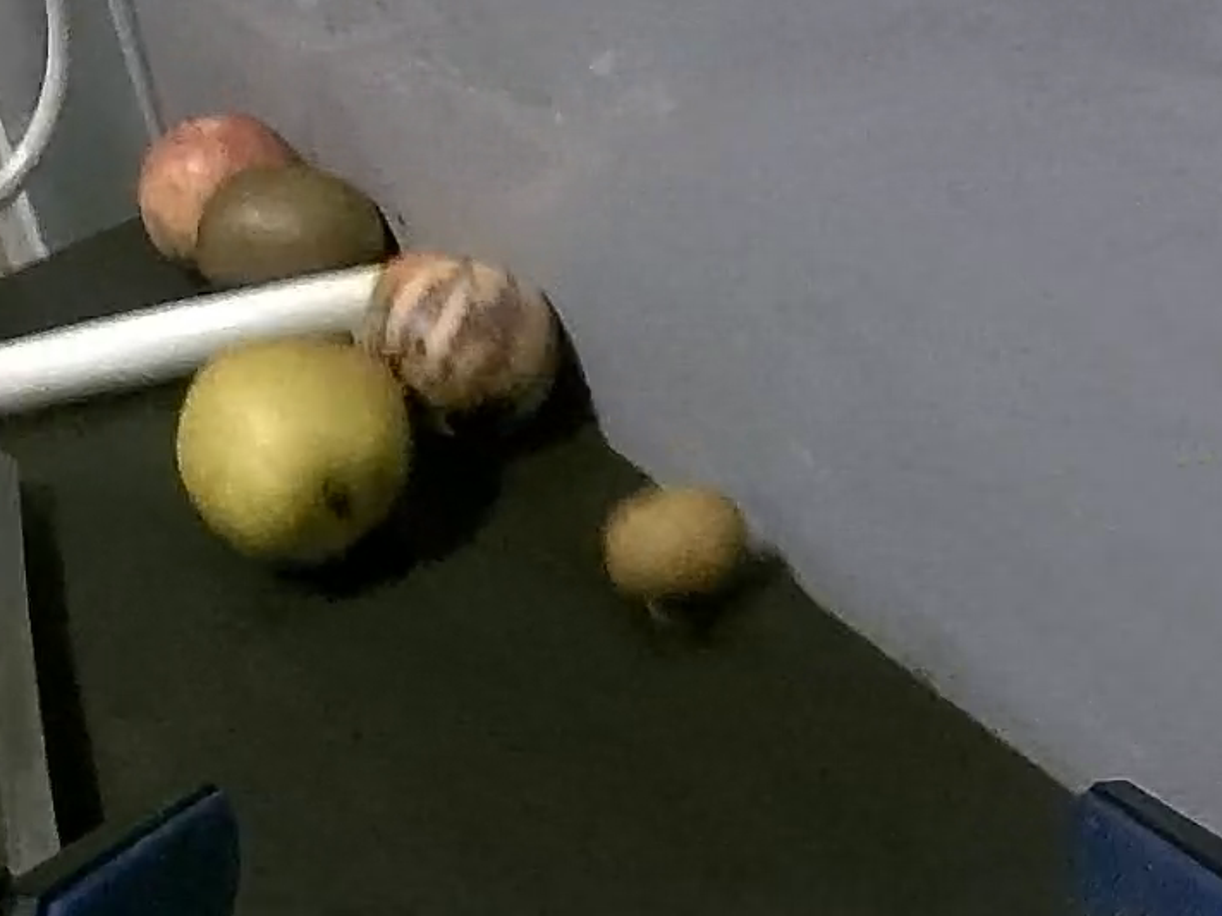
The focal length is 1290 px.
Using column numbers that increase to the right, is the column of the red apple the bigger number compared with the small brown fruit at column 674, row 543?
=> no
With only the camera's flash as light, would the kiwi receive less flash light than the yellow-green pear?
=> yes
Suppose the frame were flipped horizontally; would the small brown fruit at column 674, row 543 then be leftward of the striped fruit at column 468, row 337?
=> yes
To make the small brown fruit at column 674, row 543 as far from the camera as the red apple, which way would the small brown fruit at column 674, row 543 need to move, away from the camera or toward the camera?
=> away from the camera
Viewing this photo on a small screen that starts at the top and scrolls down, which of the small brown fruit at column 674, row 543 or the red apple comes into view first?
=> the red apple
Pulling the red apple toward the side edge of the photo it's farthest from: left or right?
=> right
